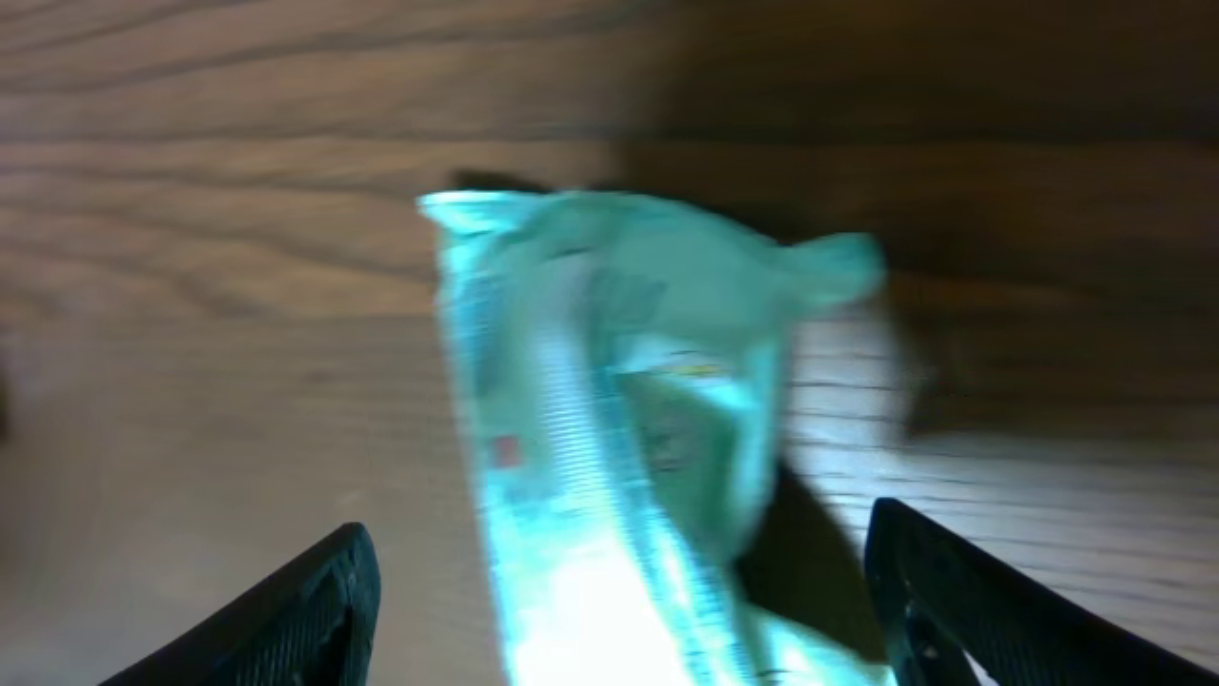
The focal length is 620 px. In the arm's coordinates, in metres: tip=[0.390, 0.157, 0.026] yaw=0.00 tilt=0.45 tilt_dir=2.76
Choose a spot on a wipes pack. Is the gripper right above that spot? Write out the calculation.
Wipes pack: pixel (623, 305)
Going straight down, the gripper lands at: (602, 567)
Error right in the picture ≈ -0.001 m
Error up in the picture ≈ 0.040 m
Picture right, in the arm's axes = (cos(yaw), sin(yaw)) = (cos(0.00), sin(0.00)) = (1.000, 0.000)
Picture up, in the arm's axes = (-sin(yaw), cos(yaw)) = (0.000, 1.000)
Move = error right × picture right + error up × picture up = -0.001 × (1.000, 0.000) + 0.040 × (0.000, 1.000) = (-0.001, 0.040) m
Target = tip + move = (0.390, 0.157) + (-0.001, 0.040) = (0.389, 0.197) m
Length of the move = √((-0.001)² + 0.040²) = 0.040 m
Lined up (within 0.02 m)? 0.040 ≥ 0.02, so no
